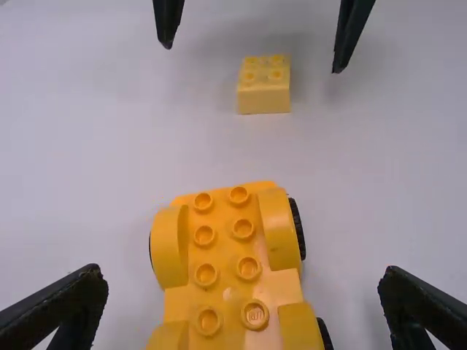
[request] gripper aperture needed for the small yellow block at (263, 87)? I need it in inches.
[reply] 1.2 inches
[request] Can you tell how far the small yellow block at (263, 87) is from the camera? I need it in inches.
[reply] 6.7 inches
